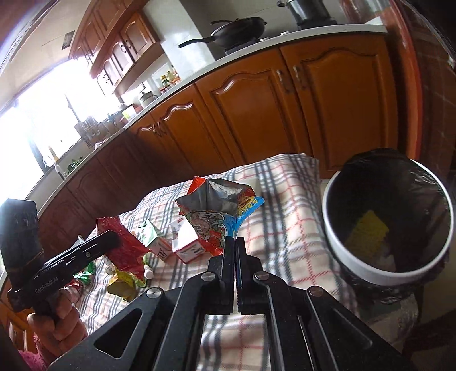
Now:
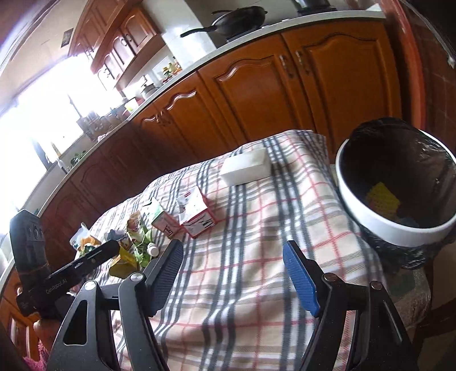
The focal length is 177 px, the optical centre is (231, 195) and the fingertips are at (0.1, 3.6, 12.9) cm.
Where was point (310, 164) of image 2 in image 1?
[298, 197]
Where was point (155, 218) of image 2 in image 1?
[149, 243]
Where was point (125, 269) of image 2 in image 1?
[122, 287]
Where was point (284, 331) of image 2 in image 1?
[262, 354]
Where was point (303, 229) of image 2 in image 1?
[285, 265]
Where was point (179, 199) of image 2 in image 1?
[172, 224]
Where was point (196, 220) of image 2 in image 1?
[188, 248]
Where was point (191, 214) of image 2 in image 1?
[183, 243]
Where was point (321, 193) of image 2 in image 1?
[306, 231]
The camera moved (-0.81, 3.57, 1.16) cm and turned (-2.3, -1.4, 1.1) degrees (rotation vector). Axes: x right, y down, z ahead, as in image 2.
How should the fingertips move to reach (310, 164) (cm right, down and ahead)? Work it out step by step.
Same point in image 1: (298, 197)
Lens distortion: too large to triangulate
Depth by eye ~ 23.3 cm
Right of the camera ~ 11.3 cm
Down from the camera ~ -4.5 cm
From the fingertips = (right, down, depth) - fingertips = (11.3, -4.5, 23.3) - (0.1, 3.6, 12.9) = (11.2, -8.1, 10.4) cm
Would the fingertips close on that exact spot? no
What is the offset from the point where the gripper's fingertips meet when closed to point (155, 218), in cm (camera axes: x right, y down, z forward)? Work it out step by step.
Same point in image 1: (149, 243)
Lens distortion: too large to triangulate
Depth by eye ~ 26.5 cm
Right of the camera ~ -12.3 cm
Down from the camera ~ 3.7 cm
From the fingertips = (right, down, depth) - fingertips = (-12.3, 3.7, 26.5) - (0.1, 3.6, 12.9) = (-12.4, 0.1, 13.6) cm
Would the fingertips close on that exact spot? no
